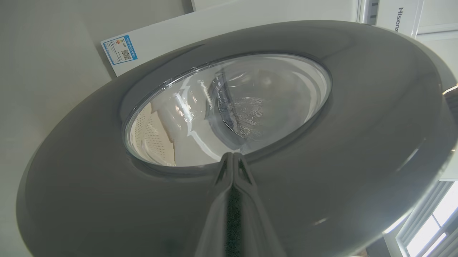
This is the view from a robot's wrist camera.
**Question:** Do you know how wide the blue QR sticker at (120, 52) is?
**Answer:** 7.0 cm

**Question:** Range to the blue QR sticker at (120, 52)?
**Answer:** 50.9 cm

